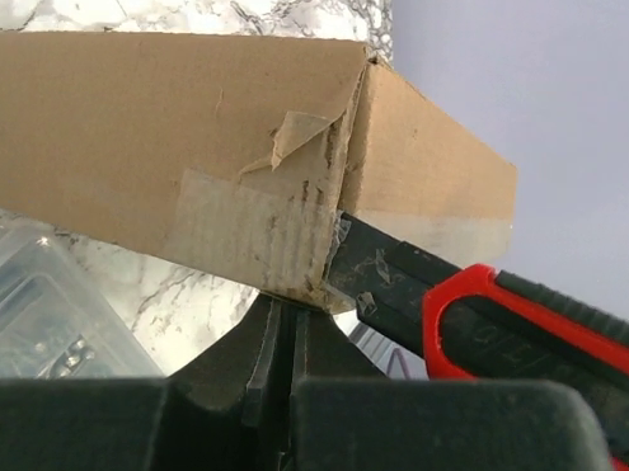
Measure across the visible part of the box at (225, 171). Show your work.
Physical span ~ 6.2 cm
Endpoints: (220, 276), (233, 35)
Span in pixels = sqrt((233 - 220)**2 + (276 - 35)**2) = 241 px
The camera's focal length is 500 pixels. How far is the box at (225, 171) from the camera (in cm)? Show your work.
Depth = focal length * physical span / span in pixels = 500 * 6.2 / 241 = 12.9 cm
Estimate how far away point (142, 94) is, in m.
0.14
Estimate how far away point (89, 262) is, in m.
0.27
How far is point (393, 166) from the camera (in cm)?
13.4
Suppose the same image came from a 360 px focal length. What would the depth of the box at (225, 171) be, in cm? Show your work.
Depth = focal length * physical span / span in pixels = 360 * 6.2 / 241 = 9.3 cm
